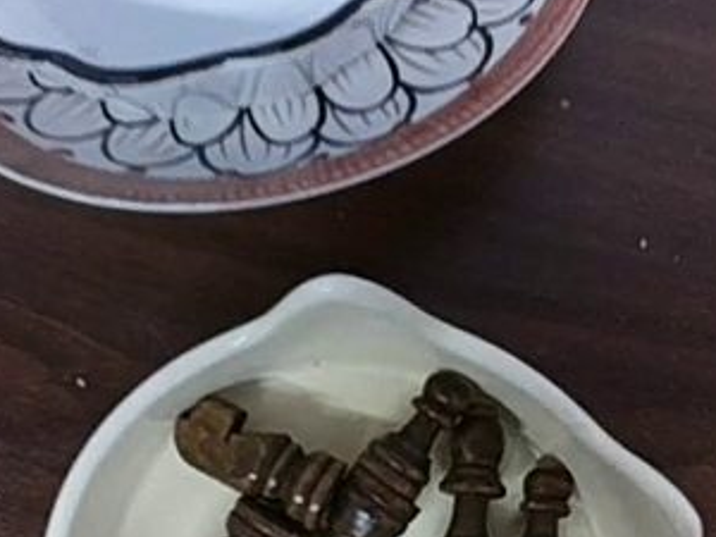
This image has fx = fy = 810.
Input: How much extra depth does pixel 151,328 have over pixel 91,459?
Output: approx. 0.05 meters
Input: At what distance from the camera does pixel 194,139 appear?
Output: approx. 0.20 meters
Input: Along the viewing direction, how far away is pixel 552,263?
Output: approx. 0.20 meters
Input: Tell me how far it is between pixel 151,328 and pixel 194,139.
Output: approx. 0.05 meters
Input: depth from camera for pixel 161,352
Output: approx. 0.20 meters
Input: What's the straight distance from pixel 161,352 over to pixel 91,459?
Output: approx. 0.05 meters
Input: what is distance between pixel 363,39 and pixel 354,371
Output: approx. 0.08 meters
